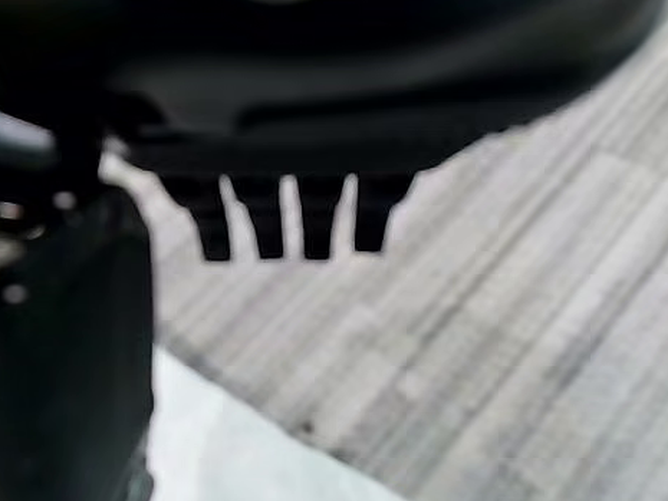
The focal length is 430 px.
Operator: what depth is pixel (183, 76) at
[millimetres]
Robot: Depth: 46 mm.
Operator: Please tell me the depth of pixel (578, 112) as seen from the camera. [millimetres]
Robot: Looks like 465 mm.
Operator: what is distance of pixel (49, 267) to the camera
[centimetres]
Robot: 6 cm, roughly.
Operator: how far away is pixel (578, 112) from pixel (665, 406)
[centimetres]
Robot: Best guess: 29 cm.
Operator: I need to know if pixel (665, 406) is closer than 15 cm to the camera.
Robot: no
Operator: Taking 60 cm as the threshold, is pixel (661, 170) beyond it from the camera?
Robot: no
